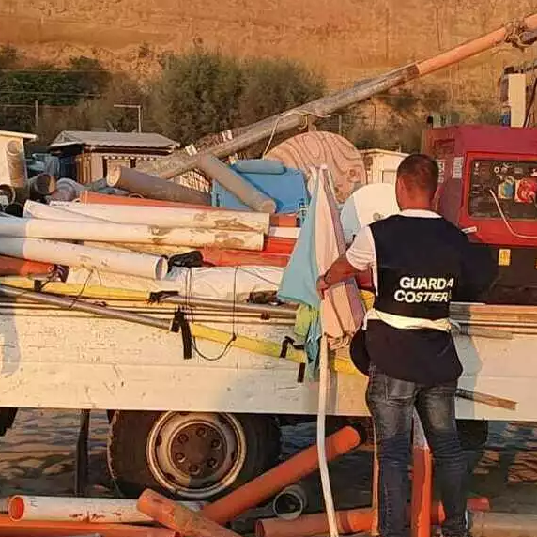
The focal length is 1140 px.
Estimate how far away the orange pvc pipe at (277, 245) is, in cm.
635.5
